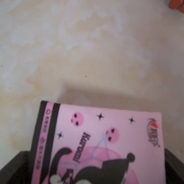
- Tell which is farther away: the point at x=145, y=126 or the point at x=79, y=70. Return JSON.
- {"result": "point at x=79, y=70"}
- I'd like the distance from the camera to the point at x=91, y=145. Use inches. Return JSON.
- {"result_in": 3.0}
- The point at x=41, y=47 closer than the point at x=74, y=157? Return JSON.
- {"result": false}
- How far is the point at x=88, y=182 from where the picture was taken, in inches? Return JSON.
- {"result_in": 2.9}
